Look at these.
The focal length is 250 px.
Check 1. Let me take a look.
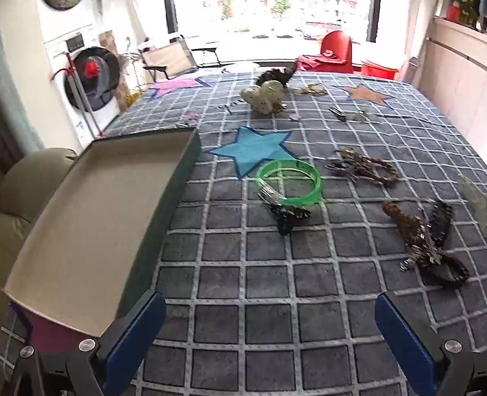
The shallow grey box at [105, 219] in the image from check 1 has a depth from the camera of 11.1 in.
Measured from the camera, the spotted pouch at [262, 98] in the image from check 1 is 16.2 in away.
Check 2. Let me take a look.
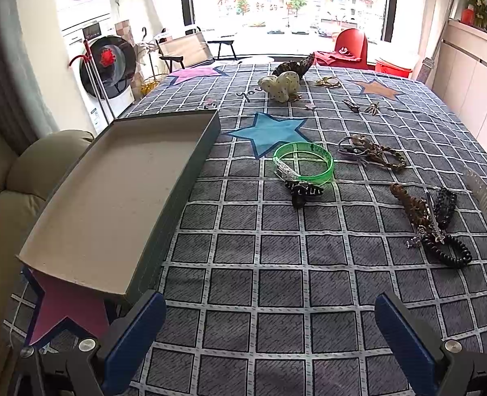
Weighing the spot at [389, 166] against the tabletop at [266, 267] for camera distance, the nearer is the tabletop at [266, 267].
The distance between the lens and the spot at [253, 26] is 72.8 in.
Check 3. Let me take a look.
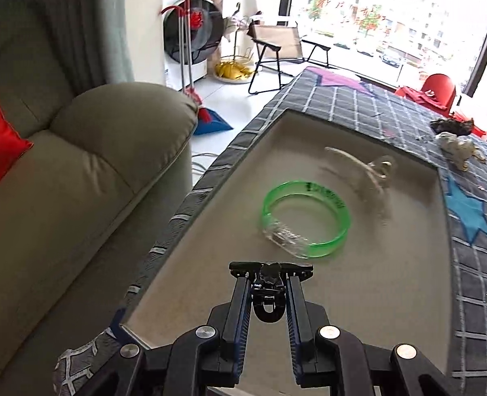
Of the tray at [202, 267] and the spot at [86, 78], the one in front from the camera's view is the tray at [202, 267].
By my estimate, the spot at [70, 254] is 13.5 in from the camera.
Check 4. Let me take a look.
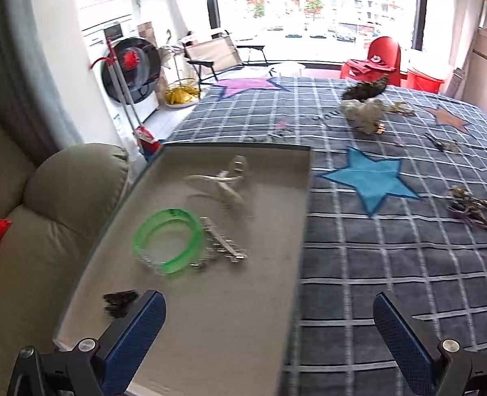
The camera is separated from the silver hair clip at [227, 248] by 9.2 in.
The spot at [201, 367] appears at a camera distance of 6.4 in.
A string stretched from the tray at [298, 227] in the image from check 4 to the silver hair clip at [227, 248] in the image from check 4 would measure 3.0 in.
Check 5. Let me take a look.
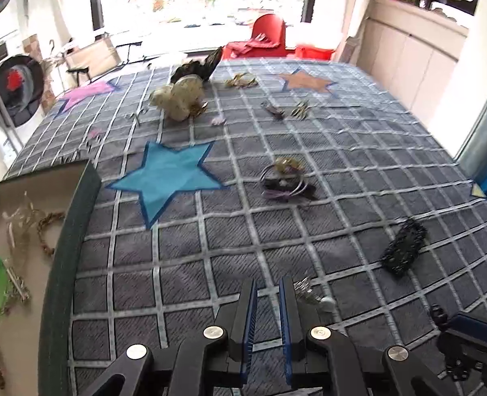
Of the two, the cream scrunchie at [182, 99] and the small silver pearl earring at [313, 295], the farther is the cream scrunchie.
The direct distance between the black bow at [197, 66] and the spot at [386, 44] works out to 71.5 in.
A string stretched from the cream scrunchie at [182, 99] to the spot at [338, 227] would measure 10.2 in.
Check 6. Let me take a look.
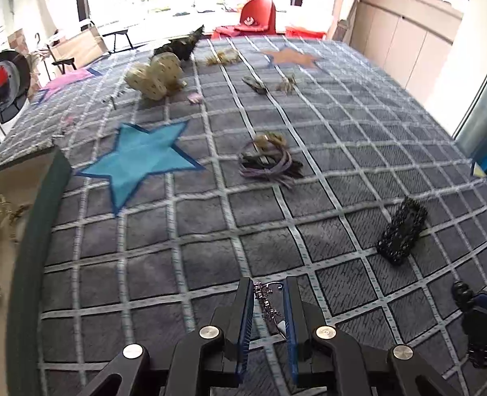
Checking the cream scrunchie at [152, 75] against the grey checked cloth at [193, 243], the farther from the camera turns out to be the cream scrunchie.
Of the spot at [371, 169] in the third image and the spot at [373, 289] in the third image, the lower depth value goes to the spot at [373, 289] in the third image.
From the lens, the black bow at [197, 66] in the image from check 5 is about 15.3 in away.
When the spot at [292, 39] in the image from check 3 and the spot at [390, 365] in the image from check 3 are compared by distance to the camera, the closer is the spot at [390, 365] in the image from check 3.
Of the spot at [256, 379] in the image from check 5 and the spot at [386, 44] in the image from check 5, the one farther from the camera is the spot at [386, 44] in the image from check 5.
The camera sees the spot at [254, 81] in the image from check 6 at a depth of 12.9 in.
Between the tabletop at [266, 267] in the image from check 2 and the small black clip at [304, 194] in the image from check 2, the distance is 3.5 in.
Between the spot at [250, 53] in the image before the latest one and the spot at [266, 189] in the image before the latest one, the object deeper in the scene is the spot at [250, 53] in the image before the latest one.
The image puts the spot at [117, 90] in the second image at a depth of 65.3 in.
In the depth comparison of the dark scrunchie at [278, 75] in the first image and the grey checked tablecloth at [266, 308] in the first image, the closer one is the grey checked tablecloth.
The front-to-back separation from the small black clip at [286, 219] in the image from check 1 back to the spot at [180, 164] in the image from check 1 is 2.0 in.
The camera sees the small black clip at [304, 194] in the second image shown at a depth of 10.1 in.
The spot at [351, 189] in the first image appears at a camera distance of 11.0 in.
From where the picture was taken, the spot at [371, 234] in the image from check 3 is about 8.1 in away.
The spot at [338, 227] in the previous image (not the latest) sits 8.4 in from the camera.
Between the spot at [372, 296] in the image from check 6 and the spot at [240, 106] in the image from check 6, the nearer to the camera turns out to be the spot at [372, 296] in the image from check 6.
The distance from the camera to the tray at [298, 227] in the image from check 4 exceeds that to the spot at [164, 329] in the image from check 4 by 2.2 in.
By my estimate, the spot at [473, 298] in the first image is 6.1 in from the camera.
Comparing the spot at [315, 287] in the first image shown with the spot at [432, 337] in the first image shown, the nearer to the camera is the spot at [432, 337] in the first image shown.
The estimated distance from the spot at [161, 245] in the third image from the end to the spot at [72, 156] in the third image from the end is 20.2 in.
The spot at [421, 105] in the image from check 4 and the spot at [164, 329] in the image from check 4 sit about 24.9 in from each other.
